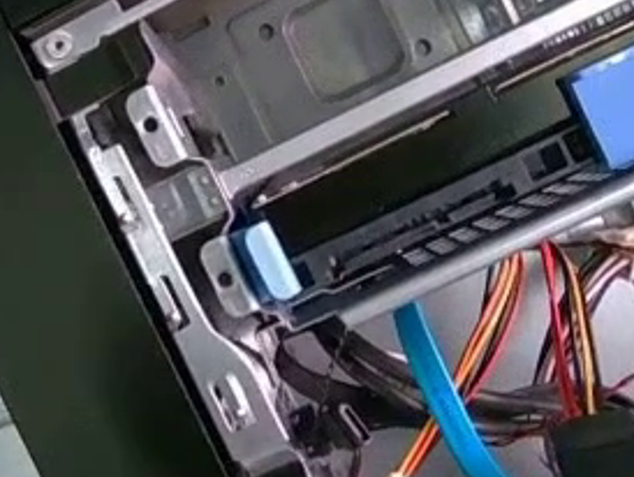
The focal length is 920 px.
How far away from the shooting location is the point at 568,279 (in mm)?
291

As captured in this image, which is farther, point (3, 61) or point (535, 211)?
point (535, 211)

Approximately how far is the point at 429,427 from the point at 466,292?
9.0 centimetres

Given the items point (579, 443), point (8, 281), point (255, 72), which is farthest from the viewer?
point (255, 72)

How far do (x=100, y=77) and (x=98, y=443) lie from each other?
0.240 feet

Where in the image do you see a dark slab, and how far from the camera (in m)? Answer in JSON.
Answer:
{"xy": [450, 218], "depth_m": 0.198}

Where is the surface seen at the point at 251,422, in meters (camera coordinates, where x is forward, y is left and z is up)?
(0.185, 0.014, -0.037)

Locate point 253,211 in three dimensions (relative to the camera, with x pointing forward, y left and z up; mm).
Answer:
(196, 14, 6)

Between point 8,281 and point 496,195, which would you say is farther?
point 496,195

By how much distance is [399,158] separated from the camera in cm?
19.6

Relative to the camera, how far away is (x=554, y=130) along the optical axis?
0.196 metres

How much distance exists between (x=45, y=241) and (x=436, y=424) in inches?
5.30

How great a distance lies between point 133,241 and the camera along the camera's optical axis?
181 millimetres

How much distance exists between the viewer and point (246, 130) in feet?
1.117

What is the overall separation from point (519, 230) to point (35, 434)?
0.358 feet

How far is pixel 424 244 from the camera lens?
20.4 cm

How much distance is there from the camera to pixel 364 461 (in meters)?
0.352

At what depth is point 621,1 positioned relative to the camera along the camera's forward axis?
19.3 centimetres
